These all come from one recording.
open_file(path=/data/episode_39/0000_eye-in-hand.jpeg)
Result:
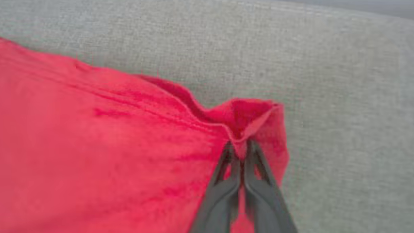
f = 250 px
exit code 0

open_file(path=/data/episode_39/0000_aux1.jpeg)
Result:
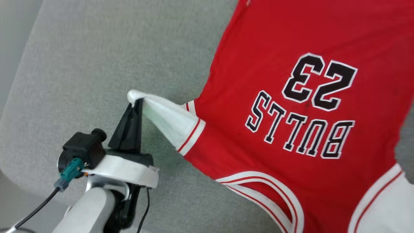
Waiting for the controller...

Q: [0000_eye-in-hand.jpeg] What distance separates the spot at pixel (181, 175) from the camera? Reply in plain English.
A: The camera is 17.4 centimeters from the spot at pixel (181, 175).
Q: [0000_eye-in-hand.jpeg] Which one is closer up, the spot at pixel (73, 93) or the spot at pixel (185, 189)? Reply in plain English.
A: The spot at pixel (185, 189), by the look of it.
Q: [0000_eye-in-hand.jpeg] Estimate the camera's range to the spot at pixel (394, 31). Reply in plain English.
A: 15.6 centimeters, roughly.
